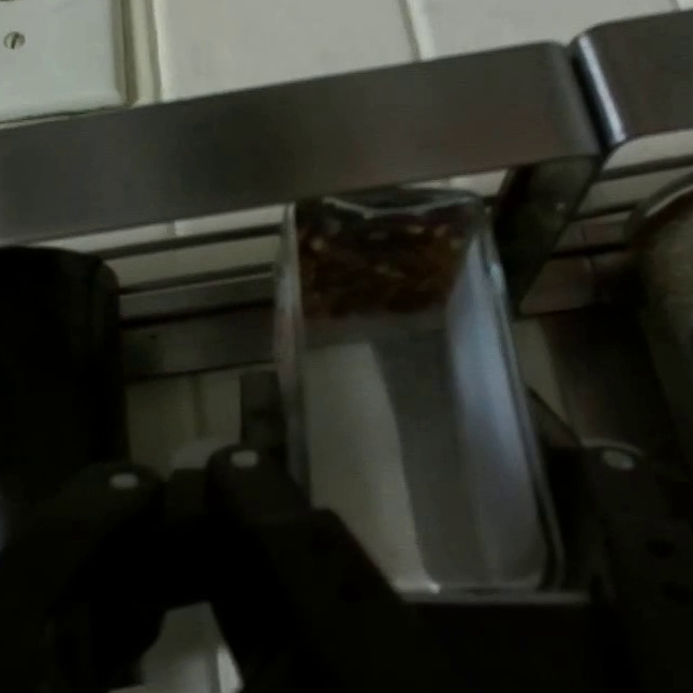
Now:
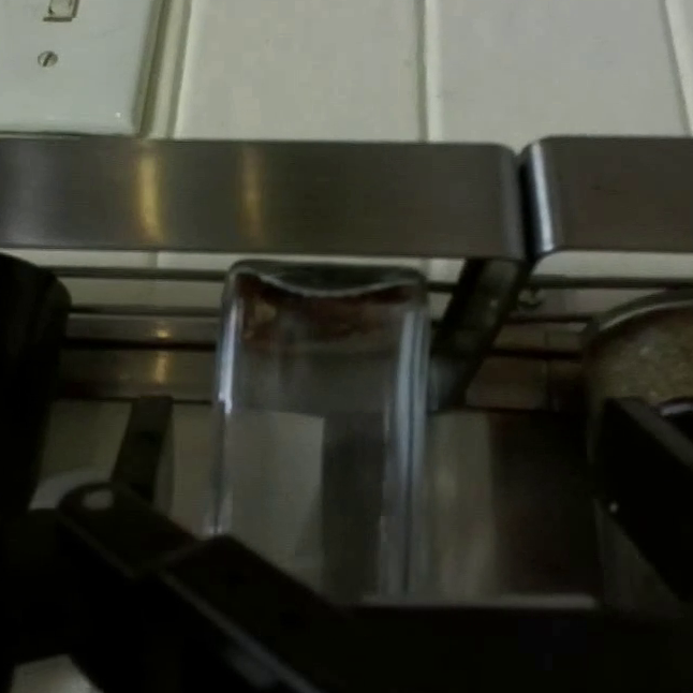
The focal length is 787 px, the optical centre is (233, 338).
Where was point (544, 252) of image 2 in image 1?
[617, 143]
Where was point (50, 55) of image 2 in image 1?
[16, 35]
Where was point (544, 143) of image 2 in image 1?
[591, 33]
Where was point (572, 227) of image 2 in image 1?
[639, 114]
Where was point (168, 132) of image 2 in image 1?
[156, 95]
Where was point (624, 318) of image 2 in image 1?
[671, 199]
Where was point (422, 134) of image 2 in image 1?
[414, 54]
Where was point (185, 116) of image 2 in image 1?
[169, 76]
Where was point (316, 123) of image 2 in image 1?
[306, 60]
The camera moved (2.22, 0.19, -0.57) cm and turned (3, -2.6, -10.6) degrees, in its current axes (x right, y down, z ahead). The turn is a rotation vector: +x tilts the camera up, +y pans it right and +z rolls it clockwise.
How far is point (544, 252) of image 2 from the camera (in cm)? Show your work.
In image 1: (617, 143)
Lens distortion: small
Corrected for the turn = (617, 143) rotated by (-3, 2.6, 10.6) degrees = (685, 260)
Parallax in x = 685 - 544 = 141 px
Pixels from centre = 685 - 233 = 452 px
Depth = (focal length * move right - pixels from centre * move ahead) / parallax = (787 * 2.22 - 452 * (-0.57)) / 141 = (1747.14 - (-257.64)) / 141 = 2004.78 / 141 = 14.2 cm
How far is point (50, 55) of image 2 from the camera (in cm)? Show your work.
In image 1: (16, 35)
Lens distortion: small
Corrected for the turn = (16, 35) rotated by (-3, 2.6, 10.6) degrees = (111, 54)
Parallax in x = 111 - 50 = 61 px
Pixels from centre = 111 - 233 = -122 px
Depth = (focal length * move right - pixels from centre * move ahead) / parallax = (787 * 2.22 - (-122) * (-0.57)) / 61 = (1747.14 - 69.54) / 61 = 1677.6 / 61 = 27.5 cm
